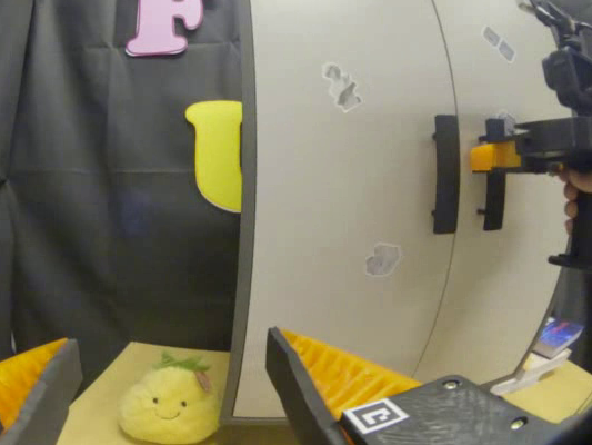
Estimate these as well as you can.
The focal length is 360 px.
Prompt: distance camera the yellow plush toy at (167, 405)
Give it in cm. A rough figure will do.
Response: In this image, the depth of the yellow plush toy at (167, 405) is roughly 52 centimeters.

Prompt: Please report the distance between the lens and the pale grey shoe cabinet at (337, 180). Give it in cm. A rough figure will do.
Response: From the lens, the pale grey shoe cabinet at (337, 180) is about 42 centimeters away.

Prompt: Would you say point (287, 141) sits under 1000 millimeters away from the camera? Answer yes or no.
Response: yes

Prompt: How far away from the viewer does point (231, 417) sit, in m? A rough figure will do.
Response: Measured from the camera, point (231, 417) is 0.50 meters away.

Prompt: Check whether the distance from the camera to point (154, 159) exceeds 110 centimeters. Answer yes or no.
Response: no

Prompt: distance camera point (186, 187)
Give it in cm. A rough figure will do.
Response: Point (186, 187) has a depth from the camera of 88 centimeters.

